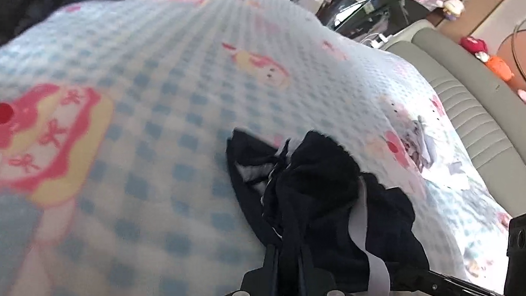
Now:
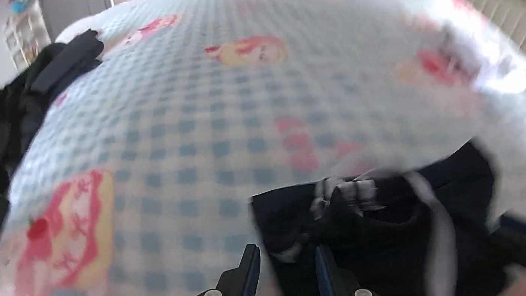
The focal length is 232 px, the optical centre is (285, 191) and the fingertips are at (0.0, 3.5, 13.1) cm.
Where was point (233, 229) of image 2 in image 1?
[219, 209]
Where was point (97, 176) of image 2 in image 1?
[94, 95]
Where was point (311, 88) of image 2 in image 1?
[304, 122]
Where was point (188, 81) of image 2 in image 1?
[204, 62]
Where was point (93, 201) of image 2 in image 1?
[80, 117]
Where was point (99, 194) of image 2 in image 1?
[91, 113]
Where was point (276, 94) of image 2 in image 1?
[277, 113]
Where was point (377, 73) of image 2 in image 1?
[353, 135]
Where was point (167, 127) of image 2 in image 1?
[179, 90]
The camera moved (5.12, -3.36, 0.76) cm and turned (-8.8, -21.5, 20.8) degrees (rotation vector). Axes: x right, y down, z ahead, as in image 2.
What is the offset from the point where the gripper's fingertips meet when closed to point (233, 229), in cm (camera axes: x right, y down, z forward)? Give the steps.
Match in image 1: (219, 209)
Lens distortion: small
Without the rotation = (219, 209) rotated by (8.8, 21.5, -20.8) degrees = (310, 180)
Disparity in x = 310 − 233 = 77 px
Pixels from centre = 310 − 285 = 25 px
Depth = (focal length × move right − pixels from centre × move ahead) ÷ disparity = (232 × 5.12 − 25 × 0.76) ÷ 77 = (1187.84 − 19) ÷ 77 = 1168.84 ÷ 77 = 15.2 cm
Right of the camera = (x − centre x) × depth ÷ focal length = (233 − 285) × 15.2 ÷ 232 = -3.4 cm
Down from the camera = (y − centre y) × depth ÷ focal length = (229 − 191) × 15.2 ÷ 232 = 2.5 cm
From the fingertips = (right, down, depth) − fingertips = (-3.4, 2.5, 15.2) − (0.0, 3.5, 13.1) = (-3.4, -1.0, 2.1) cm
Between the fingers? no
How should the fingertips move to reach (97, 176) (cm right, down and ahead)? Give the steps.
Match in image 1: (94, 95)
Lens distortion: large, but it mostly cancels out here
Without the rotation = (94, 95) rotated by (8.8, 21.5, -20.8) degrees = (181, 127)
Disparity in x = 181 − 97 = 84 px
Pixels from centre = 181 − 285 = -104 px
Depth = (focal length × move right − pixels from centre × move ahead) ÷ disparity = (232 × 5.12 − (-104) × 0.76) ÷ 84 = (1187.84 − (-79.04)) ÷ 84 = 1266.88 ÷ 84 = 15.1 cm
Right of the camera ≈ -16.2 cm
Down from the camera ≈ -1.3 cm
From the fingertips = (right, down, depth) − fingertips = (-16.2, -1.3, 15.1) − (0.0, 3.5, 13.1) = (-16.2, -4.8, 2.0) cm
Between the fingers? no
